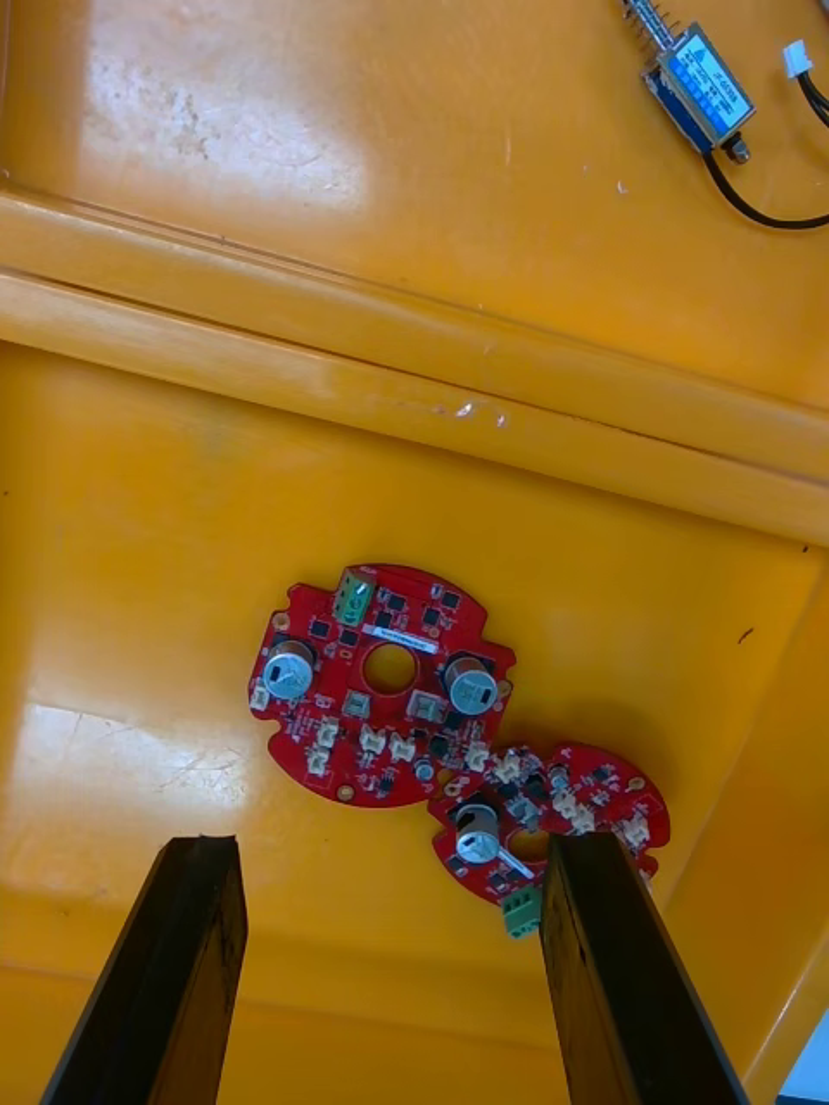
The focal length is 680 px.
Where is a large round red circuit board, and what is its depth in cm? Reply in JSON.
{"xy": [337, 734], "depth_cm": 24.5}
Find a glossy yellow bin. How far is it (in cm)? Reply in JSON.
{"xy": [234, 308], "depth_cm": 15.4}
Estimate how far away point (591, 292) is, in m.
0.215
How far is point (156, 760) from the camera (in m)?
0.263
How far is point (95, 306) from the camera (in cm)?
15.2
